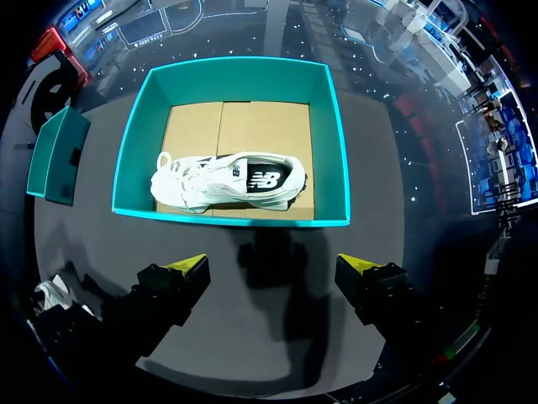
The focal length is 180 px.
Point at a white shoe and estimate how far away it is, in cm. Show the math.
Position in the image: (227, 181)
Opposite edges: (228, 155), (228, 203)
Apparent size = 203 - 155 = 48 px
Actual size: about 7.4 cm
Depth = focal length * actual size / apparent size = 180 * 7.4 / 48 = 27.8 cm
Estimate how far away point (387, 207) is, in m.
0.392
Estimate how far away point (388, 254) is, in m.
0.373
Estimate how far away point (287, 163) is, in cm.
27.6
